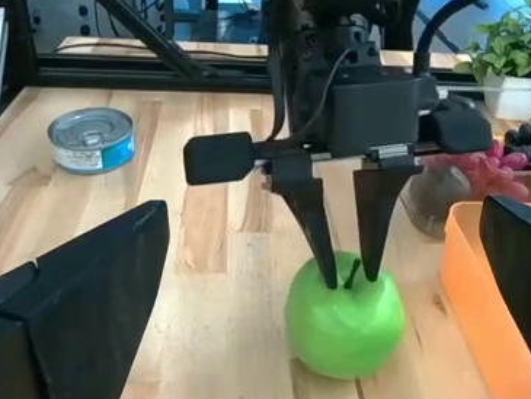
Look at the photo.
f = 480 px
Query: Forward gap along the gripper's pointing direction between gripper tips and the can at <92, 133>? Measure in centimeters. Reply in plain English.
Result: Ignoring sideways offset, the can at <92, 133> is ahead of the fingertips along the gripper's pointing direction by 37.2cm.
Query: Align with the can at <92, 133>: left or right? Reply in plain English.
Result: To grasp the can at <92, 133>, the jaws have to slide left.
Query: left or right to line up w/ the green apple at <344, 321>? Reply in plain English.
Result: Aligning the TCP with the green apple at <344, 321> requires a shift to the right.
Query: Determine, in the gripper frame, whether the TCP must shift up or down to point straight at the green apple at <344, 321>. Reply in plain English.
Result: In the gripper frame, pointing straight at the green apple at <344, 321> requires the gripper to move down.
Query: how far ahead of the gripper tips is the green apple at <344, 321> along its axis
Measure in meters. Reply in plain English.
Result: Along the tool axis, the green apple at <344, 321> sits beyond the tool tip by 0.133m.
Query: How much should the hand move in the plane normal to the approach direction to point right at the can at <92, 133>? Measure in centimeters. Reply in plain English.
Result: To center the can at <92, 133> on the tool axis, the gripper moves 22.1cm to the left and 10.9cm down.
